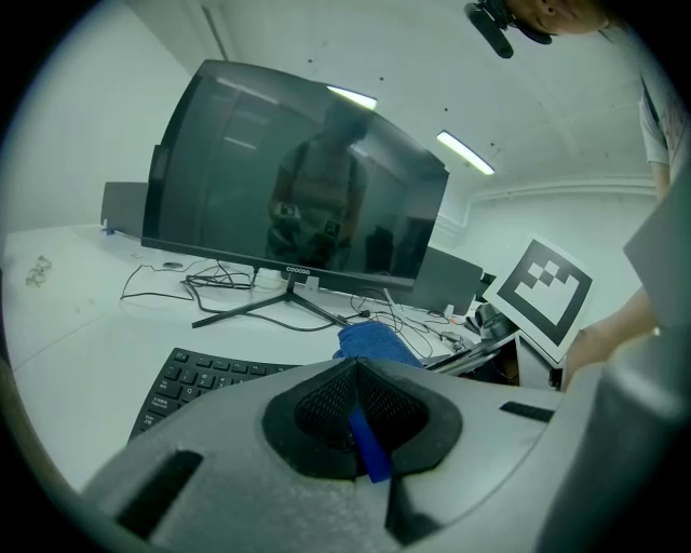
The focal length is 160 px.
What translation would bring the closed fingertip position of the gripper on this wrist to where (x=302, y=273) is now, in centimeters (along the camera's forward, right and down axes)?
(19.3, -10.0, -5.8)

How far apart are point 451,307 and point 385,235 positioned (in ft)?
1.601

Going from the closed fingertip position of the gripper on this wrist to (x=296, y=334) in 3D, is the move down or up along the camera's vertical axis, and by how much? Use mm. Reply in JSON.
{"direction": "down", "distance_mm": 53}

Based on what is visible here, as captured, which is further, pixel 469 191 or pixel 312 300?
pixel 469 191

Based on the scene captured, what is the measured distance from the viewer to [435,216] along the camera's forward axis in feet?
1.285

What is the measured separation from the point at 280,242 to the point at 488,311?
0.304 metres

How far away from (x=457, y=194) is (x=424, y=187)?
12.833ft

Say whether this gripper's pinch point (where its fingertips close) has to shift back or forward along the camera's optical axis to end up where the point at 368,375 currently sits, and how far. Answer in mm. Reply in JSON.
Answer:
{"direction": "back", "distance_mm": 20}

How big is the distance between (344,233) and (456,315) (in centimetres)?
63.5

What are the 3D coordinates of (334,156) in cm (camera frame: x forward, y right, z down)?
(25.4, -3.1, -21.6)

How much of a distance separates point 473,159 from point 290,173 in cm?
302.9

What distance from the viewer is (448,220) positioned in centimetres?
319.6

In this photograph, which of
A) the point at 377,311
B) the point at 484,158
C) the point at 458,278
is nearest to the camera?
the point at 377,311

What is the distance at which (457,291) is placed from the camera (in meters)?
0.614

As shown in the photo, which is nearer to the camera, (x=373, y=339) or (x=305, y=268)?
(x=373, y=339)

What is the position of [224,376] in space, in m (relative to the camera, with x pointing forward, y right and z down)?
(0.125, -0.128, 0.101)

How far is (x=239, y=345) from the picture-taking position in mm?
207

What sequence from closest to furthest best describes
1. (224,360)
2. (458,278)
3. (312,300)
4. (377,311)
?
1. (224,360)
2. (312,300)
3. (377,311)
4. (458,278)

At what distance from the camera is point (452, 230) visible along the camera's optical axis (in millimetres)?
3441

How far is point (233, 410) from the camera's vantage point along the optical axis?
4.3 centimetres

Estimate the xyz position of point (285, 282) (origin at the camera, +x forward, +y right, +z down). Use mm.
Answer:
(502, -210, 20)

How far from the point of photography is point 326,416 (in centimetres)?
6.8

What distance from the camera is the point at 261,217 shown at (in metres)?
0.244

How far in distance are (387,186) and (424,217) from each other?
5.29 inches

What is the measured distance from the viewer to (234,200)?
0.713 ft

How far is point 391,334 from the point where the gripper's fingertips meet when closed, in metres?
0.082
